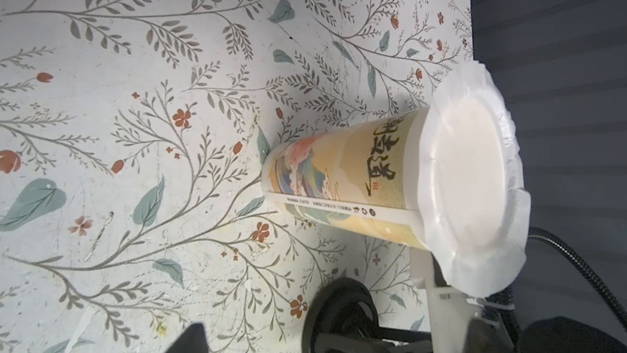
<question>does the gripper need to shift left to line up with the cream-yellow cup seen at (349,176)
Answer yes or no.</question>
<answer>no</answer>
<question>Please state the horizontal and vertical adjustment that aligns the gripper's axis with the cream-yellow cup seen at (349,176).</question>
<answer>right by 10 millimetres, then down by 28 millimetres</answer>
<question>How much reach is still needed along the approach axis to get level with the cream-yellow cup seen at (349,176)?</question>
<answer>roughly 118 millimetres</answer>
